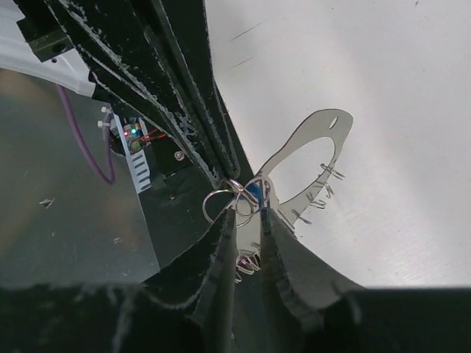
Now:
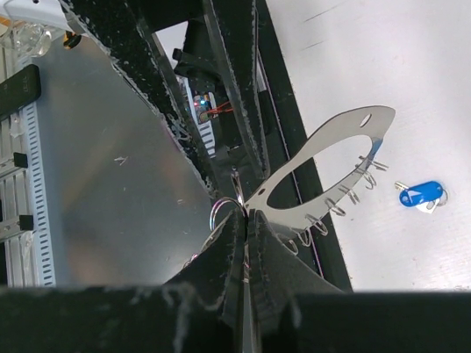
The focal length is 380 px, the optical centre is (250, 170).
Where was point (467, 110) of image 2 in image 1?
[399, 111]
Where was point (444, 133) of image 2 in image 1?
[381, 136]
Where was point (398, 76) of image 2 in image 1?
[330, 85]
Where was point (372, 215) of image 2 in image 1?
[321, 229]
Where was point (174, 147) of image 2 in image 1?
[107, 181]
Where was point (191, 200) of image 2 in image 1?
[129, 237]
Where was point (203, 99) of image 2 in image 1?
[133, 128]
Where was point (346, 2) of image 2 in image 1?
[270, 18]
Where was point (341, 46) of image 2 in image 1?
[270, 60]
